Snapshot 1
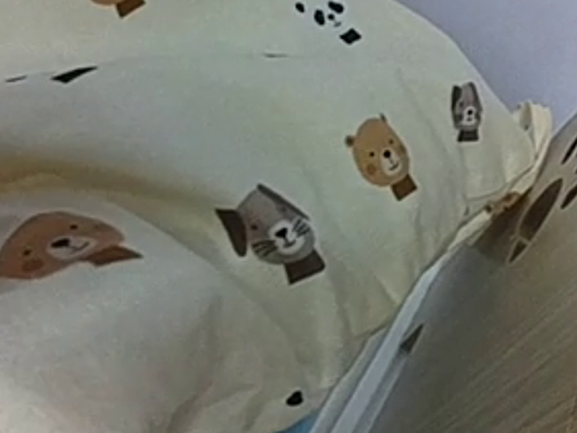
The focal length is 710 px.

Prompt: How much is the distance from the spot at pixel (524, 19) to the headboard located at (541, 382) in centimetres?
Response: I'd say 41.8cm.

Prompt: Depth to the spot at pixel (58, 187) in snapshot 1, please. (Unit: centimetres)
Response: That's 17.3cm.

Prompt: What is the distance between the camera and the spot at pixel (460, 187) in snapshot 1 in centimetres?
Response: The spot at pixel (460, 187) in snapshot 1 sits about 30.3cm away.

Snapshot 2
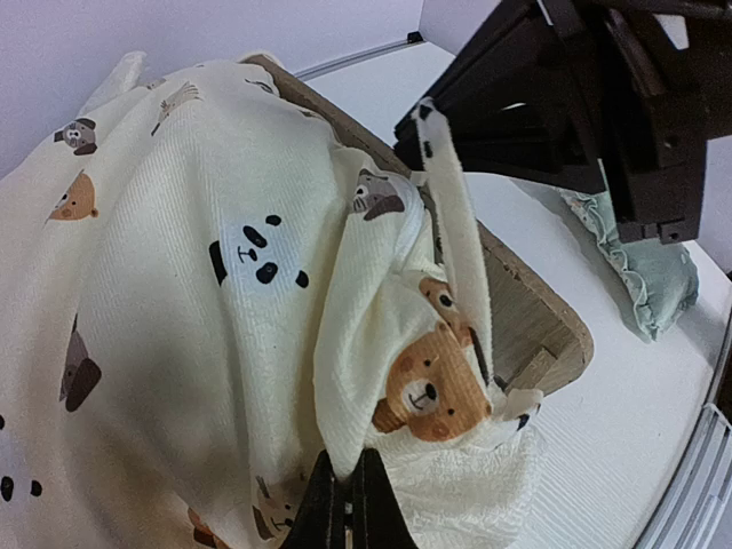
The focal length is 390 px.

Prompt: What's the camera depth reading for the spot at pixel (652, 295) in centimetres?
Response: 34.0cm or so.

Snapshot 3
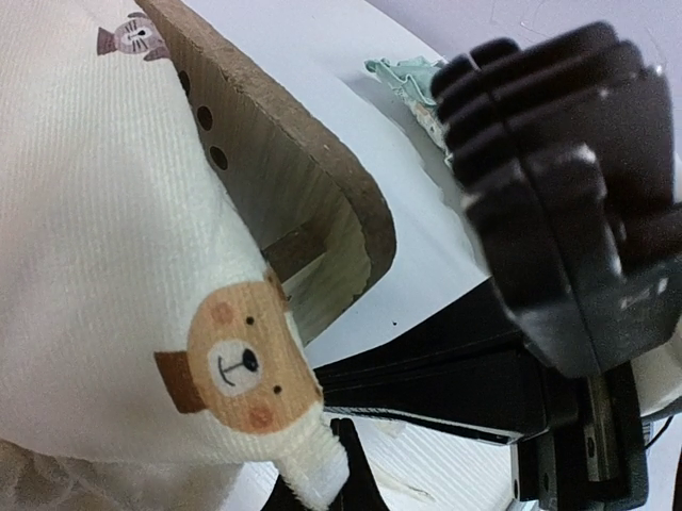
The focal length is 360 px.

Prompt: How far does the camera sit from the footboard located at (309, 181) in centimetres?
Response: It's 10.2cm away.

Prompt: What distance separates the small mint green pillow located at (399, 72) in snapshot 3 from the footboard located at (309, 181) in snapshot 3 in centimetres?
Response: About 27.2cm apart.

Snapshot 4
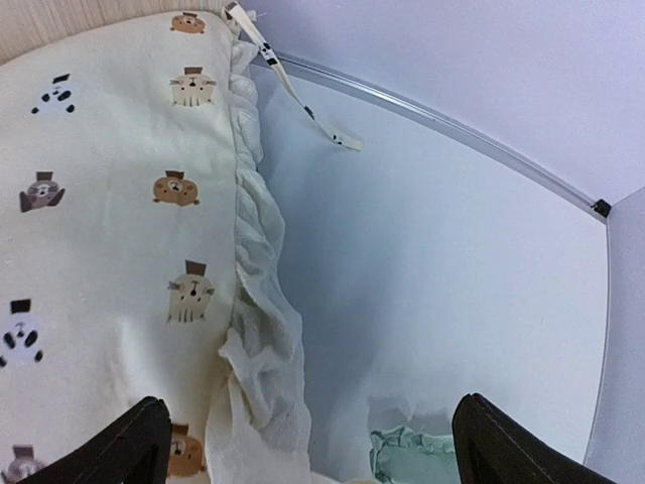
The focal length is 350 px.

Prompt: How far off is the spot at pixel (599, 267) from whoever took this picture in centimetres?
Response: Approximately 39.8cm.

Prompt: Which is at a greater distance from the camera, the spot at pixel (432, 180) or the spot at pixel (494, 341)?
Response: The spot at pixel (432, 180), by depth.

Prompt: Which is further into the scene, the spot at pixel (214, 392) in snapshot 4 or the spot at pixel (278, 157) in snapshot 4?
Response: My answer is the spot at pixel (278, 157) in snapshot 4.

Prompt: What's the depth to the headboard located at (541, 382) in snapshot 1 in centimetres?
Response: Close to 18.3cm.

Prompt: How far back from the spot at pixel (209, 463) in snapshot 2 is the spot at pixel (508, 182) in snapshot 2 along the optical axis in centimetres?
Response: Looks like 36.0cm.

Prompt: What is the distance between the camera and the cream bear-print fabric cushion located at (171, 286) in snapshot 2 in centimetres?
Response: Around 11.0cm.

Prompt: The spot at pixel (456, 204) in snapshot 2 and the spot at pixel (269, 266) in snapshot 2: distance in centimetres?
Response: They're about 5.7cm apart.

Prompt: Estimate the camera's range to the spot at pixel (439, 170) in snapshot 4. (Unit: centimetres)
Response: The depth is 40.2cm.

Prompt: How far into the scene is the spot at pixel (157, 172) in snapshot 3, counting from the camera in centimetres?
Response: Looks like 5.9cm.

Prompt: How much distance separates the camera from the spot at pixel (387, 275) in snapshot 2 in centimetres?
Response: About 10.0cm.

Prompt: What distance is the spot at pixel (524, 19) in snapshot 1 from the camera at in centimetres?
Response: That's 52.8cm.

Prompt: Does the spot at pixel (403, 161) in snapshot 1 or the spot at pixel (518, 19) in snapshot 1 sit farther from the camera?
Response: The spot at pixel (518, 19) in snapshot 1 is deeper.

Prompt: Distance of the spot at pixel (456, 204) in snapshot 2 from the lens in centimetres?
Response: 11.0cm or so.

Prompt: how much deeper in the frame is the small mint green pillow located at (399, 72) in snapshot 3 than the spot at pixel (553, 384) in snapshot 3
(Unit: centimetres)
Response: It's 23.9cm farther away.

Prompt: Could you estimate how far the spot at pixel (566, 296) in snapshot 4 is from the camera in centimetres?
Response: Somewhere near 37.1cm.

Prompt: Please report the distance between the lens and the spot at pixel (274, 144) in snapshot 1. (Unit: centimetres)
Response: Around 22.4cm.

